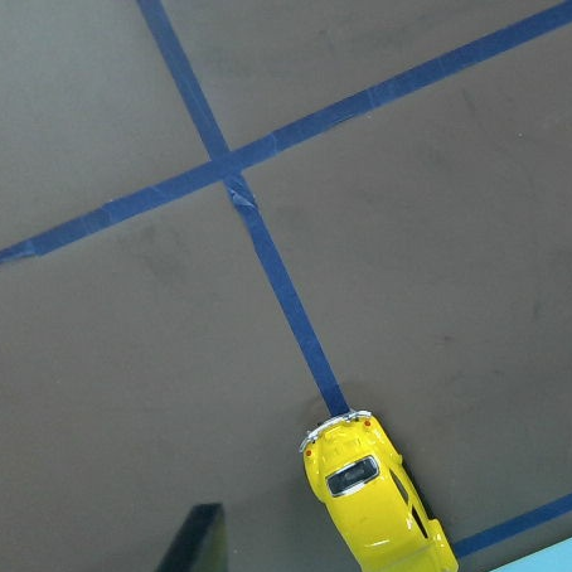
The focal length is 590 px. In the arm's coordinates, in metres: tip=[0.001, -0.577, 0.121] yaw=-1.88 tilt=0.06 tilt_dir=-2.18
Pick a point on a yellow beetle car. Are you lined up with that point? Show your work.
Yellow beetle car: pixel (378, 527)
Going straight down, the gripper lands at: (362, 377)
Offset right in the image ≈ 0.003 m
Offset up in the image ≈ -0.063 m
Image right, in the arm's axes = (cos(yaw), sin(yaw)) = (cos(-1.88), sin(-1.88)) = (-0.304, -0.953)
Image up, in the arm's axes = (-sin(yaw), cos(yaw)) = (0.953, -0.304)
Move = offset right * image right + offset up * image up = 0.003 * (-0.304, -0.953) + (-0.063) * (0.953, -0.304) = (-0.061, 0.016) m
Goal = tip + move = (0.001, -0.577) + (-0.061, 0.016) = (-0.060, -0.561) m
Distance to move = sqrt((-0.061)^2 + 0.016^2) = 0.063 m
Lined up (within 0.02 m)? 0.063 >= 0.02, so no
